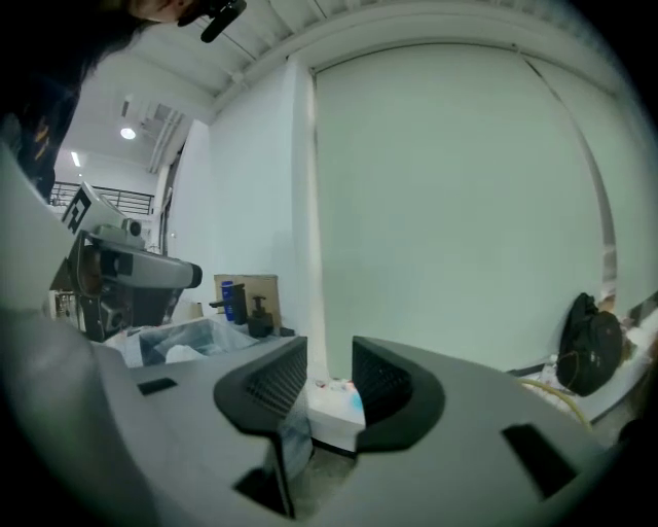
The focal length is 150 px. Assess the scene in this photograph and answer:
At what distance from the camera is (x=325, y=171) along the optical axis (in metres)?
0.705

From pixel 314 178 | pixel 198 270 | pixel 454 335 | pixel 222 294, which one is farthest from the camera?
pixel 314 178

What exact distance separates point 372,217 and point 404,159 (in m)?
0.301

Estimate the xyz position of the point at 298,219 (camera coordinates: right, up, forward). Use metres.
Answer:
(-0.124, 0.164, 0.597)

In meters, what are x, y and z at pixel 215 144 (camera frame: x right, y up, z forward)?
(-1.032, 1.050, 1.006)

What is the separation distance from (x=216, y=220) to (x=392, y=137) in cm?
113.4

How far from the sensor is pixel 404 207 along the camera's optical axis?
568 millimetres

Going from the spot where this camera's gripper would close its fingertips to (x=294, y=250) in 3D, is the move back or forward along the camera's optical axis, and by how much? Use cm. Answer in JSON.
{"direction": "forward", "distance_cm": 45.8}

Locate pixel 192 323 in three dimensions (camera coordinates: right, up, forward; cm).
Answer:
(-62.6, -28.7, 54.0)

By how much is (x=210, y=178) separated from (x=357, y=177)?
117.5 cm

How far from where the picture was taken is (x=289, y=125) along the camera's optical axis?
0.584m

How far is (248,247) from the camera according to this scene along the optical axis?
724mm

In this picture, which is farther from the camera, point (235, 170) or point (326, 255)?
point (235, 170)

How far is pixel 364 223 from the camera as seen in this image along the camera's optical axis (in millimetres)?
632

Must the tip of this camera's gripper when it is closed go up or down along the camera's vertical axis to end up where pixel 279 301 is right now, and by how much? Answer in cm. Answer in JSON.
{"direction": "down", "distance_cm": 10.8}

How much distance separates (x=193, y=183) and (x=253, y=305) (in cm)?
152.6

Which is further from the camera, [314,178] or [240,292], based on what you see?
[314,178]

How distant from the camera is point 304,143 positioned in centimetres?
65.7

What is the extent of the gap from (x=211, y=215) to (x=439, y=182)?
1.360 m

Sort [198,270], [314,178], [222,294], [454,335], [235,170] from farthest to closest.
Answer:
1. [235,170]
2. [314,178]
3. [222,294]
4. [454,335]
5. [198,270]

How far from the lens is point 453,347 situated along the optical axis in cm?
48.6

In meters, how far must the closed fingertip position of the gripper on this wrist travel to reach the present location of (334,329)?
0.642

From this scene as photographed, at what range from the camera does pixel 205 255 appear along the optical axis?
3.175ft

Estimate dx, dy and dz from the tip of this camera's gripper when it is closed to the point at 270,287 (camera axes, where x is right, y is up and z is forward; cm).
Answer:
(-23.0, -5.4, 48.7)

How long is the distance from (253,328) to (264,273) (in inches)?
10.52

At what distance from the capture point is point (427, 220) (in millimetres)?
536

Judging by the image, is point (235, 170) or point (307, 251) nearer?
point (307, 251)
